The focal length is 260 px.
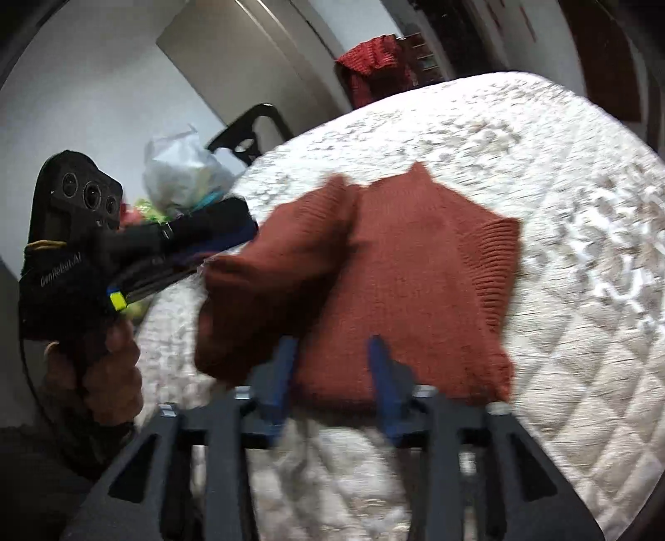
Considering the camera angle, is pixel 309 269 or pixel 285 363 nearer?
pixel 285 363

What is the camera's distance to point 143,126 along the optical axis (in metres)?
0.80

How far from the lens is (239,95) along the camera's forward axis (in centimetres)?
101.0

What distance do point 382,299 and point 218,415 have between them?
10.0 centimetres

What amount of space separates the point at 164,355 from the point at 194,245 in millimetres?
269

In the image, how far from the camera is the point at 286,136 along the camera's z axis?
32.54 inches

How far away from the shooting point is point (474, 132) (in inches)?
9.13

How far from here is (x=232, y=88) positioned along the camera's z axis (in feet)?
3.20

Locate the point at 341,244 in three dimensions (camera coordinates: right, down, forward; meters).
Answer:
(0.008, -0.024, 0.176)

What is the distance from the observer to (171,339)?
299 millimetres

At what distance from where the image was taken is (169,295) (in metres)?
0.41

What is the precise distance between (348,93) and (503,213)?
3.688 feet

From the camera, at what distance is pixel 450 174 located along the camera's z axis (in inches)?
8.17

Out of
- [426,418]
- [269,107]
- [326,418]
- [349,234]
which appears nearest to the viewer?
[426,418]

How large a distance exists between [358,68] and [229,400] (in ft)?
3.80

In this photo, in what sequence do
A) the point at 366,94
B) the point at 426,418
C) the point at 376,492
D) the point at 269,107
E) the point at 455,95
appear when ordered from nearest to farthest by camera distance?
1. the point at 426,418
2. the point at 376,492
3. the point at 455,95
4. the point at 269,107
5. the point at 366,94

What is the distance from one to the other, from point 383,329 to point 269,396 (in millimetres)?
69

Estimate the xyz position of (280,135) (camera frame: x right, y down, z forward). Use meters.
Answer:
(-0.189, -0.537, 0.840)

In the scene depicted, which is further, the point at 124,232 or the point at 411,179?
the point at 411,179

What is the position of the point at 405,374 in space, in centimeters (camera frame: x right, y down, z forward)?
(2.8, 3.6, 8.9)

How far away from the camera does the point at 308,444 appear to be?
12.5cm

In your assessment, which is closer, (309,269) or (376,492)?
(376,492)

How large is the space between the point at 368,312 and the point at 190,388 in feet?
0.66
